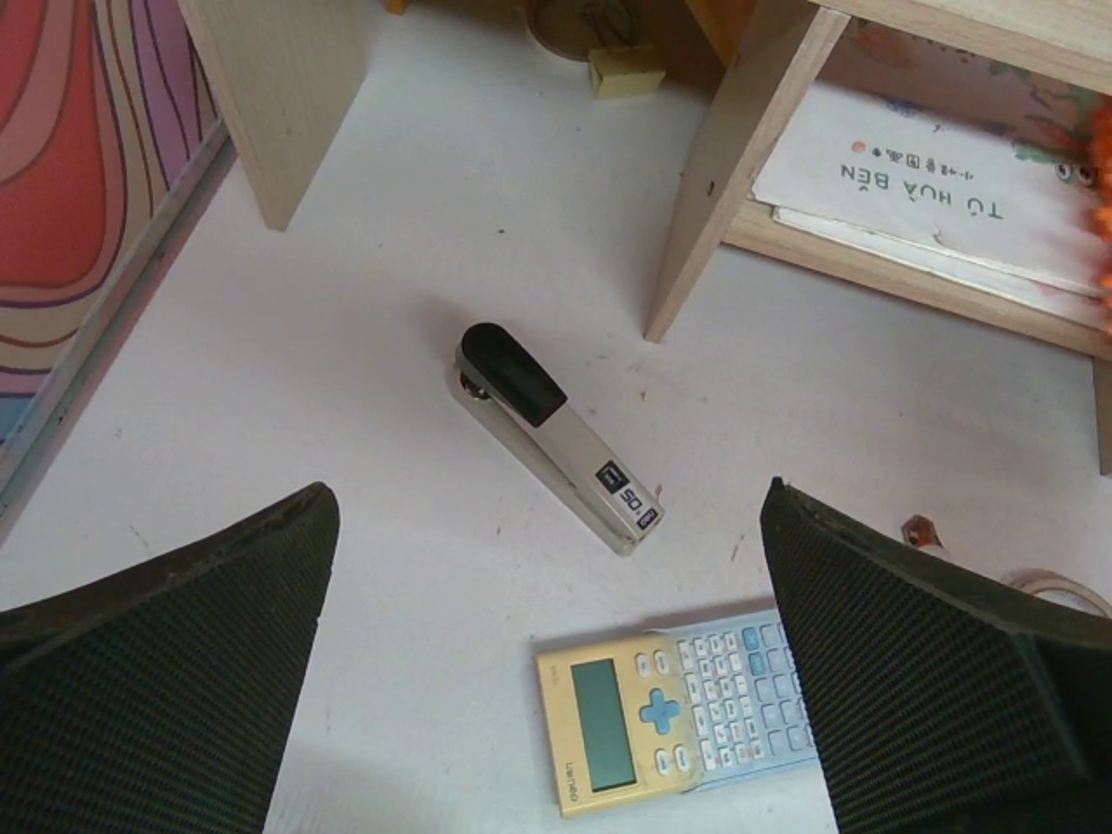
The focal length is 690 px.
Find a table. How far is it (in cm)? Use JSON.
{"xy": [546, 494], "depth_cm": 39.8}
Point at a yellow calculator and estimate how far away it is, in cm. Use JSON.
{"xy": [678, 709], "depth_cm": 34.8}
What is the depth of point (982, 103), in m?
0.367
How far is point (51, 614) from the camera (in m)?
0.078
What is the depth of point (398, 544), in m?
0.377
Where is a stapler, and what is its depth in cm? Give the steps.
Position in the image: (556, 436)
Edge pixels: (459, 342), (651, 534)
Size in the image = √((651 - 459)² + (534 - 342)²) = 272 px
Real size ≈ 14.4 cm
Distance from the camera = focal length · real size / size in the image = 690 · 14.4 / 272 = 36.5 cm
